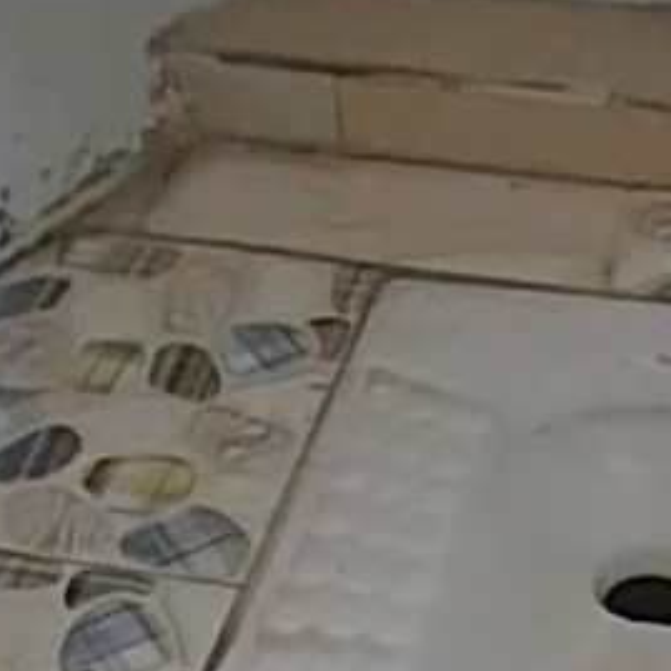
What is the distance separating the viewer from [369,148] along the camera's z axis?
1191mm

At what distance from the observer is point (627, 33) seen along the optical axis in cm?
116.8

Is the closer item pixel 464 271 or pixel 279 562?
pixel 279 562

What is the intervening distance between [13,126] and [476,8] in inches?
13.46

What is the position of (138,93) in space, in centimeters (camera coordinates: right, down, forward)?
(-14.2, -17.5, 124.4)

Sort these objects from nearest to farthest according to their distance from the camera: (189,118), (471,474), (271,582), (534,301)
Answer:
(271,582), (471,474), (534,301), (189,118)

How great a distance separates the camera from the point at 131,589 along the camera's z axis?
2.849ft

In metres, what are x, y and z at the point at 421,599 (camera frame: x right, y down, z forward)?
(0.044, 0.137, 0.856)

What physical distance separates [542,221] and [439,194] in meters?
0.08

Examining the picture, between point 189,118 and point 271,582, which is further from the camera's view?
point 189,118

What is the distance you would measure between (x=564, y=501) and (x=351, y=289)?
21.1 cm

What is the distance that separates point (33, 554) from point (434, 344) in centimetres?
30.3

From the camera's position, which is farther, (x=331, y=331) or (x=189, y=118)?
(x=189, y=118)

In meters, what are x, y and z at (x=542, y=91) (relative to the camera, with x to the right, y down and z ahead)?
(0.143, -0.169, 1.155)

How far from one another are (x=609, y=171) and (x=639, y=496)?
25.4 centimetres

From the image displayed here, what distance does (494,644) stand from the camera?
0.94 metres

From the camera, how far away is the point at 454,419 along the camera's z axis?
97.7 cm

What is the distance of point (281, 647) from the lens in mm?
832

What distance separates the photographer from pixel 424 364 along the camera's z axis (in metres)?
1.05

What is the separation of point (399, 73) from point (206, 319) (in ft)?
0.87

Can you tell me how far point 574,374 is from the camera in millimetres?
1039

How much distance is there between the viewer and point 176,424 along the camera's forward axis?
0.97 meters

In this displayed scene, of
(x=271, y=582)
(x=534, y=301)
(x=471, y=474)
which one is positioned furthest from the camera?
(x=534, y=301)
